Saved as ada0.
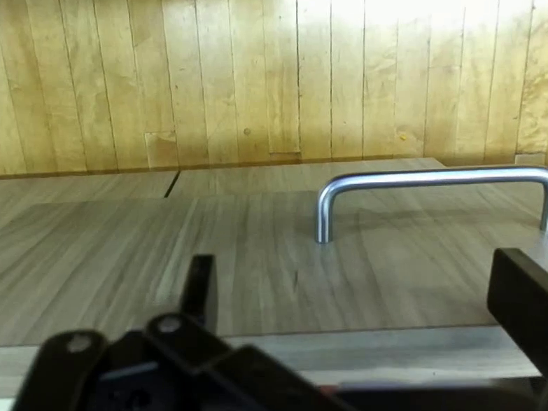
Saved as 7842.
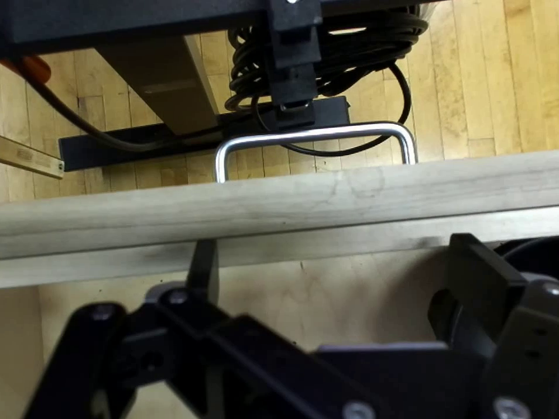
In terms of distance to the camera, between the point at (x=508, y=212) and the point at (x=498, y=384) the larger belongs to the point at (x=508, y=212).
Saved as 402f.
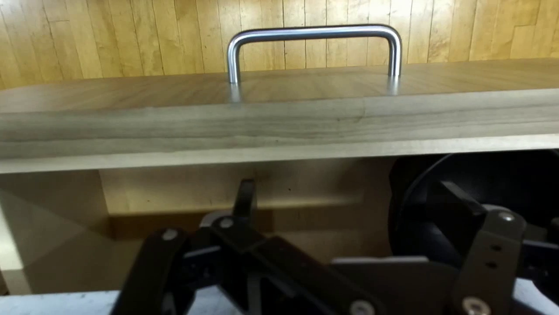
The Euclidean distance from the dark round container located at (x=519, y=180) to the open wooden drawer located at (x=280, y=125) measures nine inches.
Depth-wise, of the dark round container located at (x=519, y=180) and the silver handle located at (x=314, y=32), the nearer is the silver handle.
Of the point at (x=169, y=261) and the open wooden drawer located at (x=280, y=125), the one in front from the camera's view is the point at (x=169, y=261).
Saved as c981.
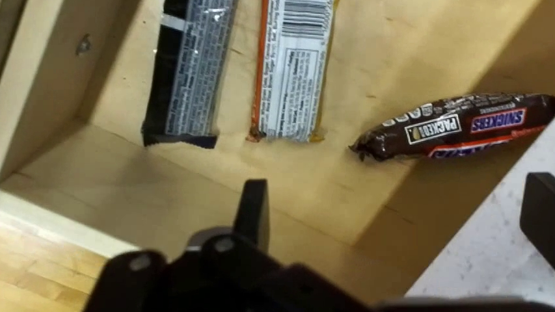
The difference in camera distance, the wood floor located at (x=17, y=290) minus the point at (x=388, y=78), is forty inches.
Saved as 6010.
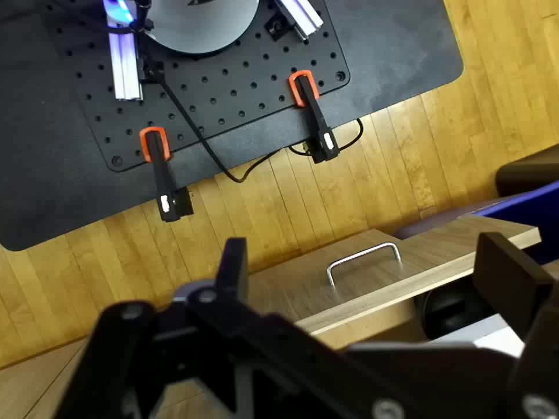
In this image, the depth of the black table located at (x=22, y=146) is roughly nineteen inches.
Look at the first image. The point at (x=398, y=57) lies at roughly thirty-six inches from the camera.
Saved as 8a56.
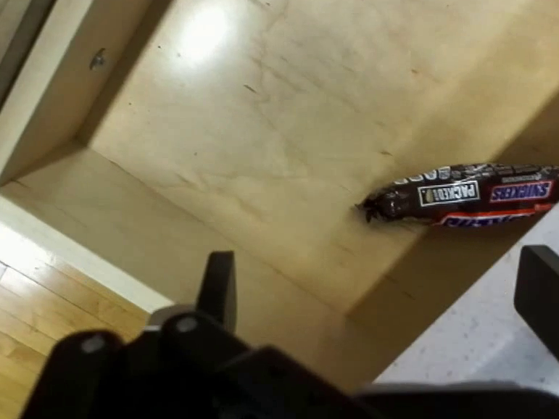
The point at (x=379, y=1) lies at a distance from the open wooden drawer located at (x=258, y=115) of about four inches.
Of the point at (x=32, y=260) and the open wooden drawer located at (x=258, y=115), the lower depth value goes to the open wooden drawer located at (x=258, y=115).
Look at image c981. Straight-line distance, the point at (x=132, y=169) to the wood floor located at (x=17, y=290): forty-eight inches.
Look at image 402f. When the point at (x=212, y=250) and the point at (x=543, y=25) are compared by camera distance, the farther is the point at (x=543, y=25).
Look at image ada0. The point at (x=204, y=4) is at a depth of thirty-four inches.
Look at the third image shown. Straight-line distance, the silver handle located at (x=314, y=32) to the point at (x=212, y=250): six inches.
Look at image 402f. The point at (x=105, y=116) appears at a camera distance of five inches.
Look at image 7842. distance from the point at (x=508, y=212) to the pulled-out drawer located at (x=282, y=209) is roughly three inches
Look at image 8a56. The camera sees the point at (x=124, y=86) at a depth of twelve inches.
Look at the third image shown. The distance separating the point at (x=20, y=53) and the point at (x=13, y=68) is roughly two inches.
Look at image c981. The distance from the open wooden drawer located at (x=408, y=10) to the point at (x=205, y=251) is eight inches.
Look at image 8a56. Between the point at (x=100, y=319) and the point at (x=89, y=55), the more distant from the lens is the point at (x=100, y=319).
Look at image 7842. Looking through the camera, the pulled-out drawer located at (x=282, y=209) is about six inches away.
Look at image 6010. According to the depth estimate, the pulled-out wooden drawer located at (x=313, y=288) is twenty-five inches from the camera.
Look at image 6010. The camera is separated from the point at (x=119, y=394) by three inches.
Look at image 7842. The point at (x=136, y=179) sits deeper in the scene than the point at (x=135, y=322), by thirty-three inches.
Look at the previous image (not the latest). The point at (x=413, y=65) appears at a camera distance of twenty-one inches.
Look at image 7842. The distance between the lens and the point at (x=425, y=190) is six inches.
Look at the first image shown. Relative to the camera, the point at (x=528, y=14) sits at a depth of thirty-five inches.
